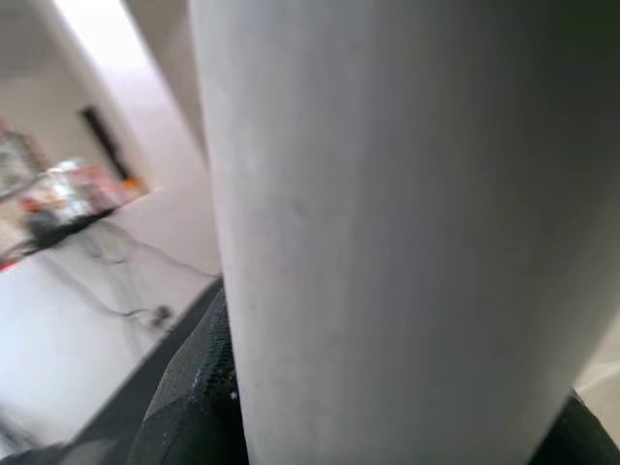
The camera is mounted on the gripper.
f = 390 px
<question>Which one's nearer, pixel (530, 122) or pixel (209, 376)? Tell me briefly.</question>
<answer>Pixel (530, 122) is nearer the lens.</answer>
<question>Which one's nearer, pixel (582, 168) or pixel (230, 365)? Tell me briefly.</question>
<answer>Pixel (582, 168) is nearer the lens.</answer>
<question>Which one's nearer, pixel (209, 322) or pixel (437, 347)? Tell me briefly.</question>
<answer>Pixel (437, 347) is nearer the lens.</answer>
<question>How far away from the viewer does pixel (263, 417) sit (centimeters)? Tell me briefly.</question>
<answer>Roughly 6.3 centimetres.</answer>
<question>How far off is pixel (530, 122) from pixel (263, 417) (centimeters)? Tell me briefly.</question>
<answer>Looks like 5.6 centimetres.</answer>
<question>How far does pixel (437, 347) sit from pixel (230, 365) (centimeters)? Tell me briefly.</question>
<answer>About 3.4 centimetres apart.</answer>
